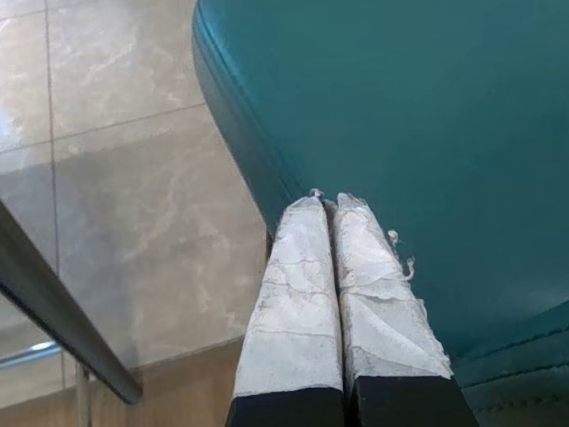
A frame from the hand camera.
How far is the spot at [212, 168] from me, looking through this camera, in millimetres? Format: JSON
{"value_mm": 1089}
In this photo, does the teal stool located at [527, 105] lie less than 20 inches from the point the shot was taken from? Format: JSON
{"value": true}
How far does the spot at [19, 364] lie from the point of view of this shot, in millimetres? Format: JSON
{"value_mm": 802}
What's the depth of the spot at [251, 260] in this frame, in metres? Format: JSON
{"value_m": 0.922}
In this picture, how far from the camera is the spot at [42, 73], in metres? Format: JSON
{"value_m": 1.336}
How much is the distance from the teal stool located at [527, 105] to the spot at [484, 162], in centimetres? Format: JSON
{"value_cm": 4.3}
